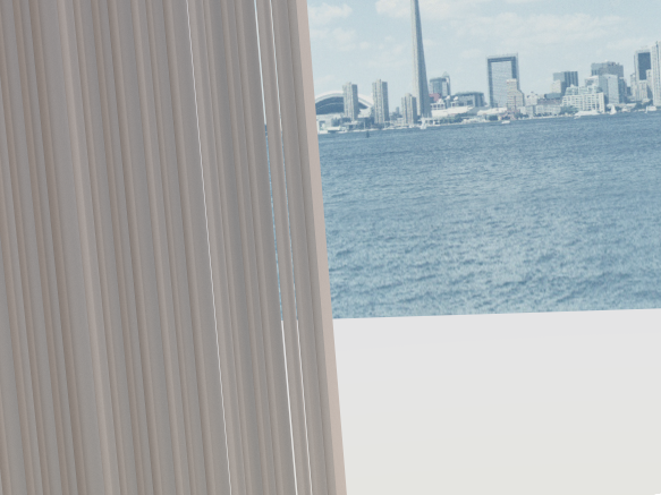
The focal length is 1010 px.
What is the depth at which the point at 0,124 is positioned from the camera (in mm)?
1645

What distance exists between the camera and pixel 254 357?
1.76 metres

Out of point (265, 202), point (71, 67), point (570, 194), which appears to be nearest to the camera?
point (71, 67)

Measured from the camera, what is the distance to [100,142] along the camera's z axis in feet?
5.55

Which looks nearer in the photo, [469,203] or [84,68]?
[84,68]

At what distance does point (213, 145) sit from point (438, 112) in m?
29.8

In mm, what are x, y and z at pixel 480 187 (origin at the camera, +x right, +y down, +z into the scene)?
(4649, -1866, 30941)

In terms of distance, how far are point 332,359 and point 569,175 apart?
29273mm

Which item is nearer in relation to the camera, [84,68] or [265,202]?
[84,68]

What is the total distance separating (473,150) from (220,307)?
1167 inches

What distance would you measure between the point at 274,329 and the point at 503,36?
2956 cm

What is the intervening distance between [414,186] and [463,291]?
3.66 metres

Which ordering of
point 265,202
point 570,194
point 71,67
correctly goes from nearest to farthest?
point 71,67, point 265,202, point 570,194

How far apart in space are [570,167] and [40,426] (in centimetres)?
2952

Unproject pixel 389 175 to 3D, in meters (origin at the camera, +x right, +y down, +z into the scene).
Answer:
(1.87, -2.30, 31.74)

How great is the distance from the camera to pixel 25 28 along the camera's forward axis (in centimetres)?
164

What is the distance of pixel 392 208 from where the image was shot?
31853 mm

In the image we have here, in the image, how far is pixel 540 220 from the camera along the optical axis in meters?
30.5

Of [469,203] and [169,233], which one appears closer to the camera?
[169,233]

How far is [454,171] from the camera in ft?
102

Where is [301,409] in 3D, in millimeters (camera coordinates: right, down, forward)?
(-51, 288, 1817)

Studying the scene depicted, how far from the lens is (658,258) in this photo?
29.7 metres

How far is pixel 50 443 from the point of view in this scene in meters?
1.71
